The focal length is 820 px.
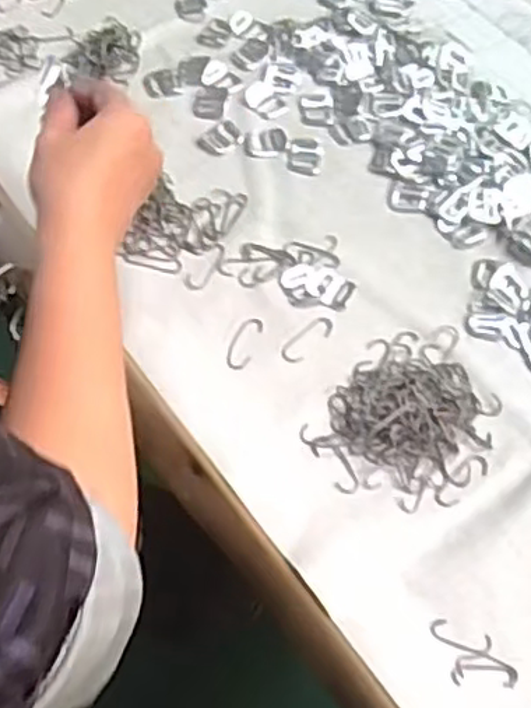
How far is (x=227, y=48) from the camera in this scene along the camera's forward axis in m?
0.725

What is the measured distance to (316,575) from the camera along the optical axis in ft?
1.527

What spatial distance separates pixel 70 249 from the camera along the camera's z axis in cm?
43.3

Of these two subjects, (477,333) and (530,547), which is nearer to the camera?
(530,547)

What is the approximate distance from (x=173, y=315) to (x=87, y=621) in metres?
0.283

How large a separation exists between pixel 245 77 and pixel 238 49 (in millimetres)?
39

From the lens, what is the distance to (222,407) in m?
0.530

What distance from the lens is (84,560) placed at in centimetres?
31.7

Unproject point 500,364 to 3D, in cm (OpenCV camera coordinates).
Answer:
(15.9, 0.7, 54.8)

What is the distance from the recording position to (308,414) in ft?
1.733

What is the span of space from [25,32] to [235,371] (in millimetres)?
397

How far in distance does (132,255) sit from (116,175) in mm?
143

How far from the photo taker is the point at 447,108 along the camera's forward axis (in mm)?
675

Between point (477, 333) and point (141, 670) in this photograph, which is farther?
point (141, 670)

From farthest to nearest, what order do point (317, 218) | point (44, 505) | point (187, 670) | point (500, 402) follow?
point (187, 670)
point (317, 218)
point (500, 402)
point (44, 505)

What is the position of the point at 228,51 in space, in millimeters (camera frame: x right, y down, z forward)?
(-32, -263, 724)

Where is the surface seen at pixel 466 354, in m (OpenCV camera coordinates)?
(0.136, 0.001, 0.552)

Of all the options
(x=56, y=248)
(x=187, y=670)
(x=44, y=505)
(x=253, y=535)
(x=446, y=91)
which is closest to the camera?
(x=44, y=505)

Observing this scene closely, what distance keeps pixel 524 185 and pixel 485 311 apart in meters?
0.125

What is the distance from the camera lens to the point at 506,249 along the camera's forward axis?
600 mm

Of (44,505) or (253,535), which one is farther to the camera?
(253,535)

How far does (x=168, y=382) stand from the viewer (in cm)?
54.0

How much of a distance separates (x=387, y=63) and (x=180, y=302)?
0.299 meters
